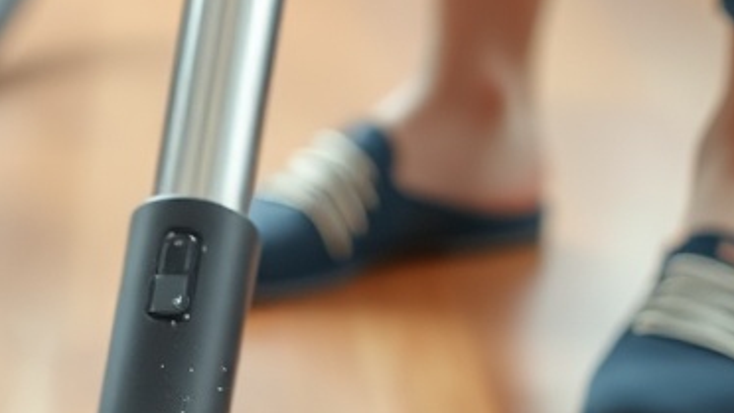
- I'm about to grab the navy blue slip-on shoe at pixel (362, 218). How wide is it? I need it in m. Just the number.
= 0.10
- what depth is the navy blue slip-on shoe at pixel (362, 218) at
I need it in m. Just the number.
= 2.23
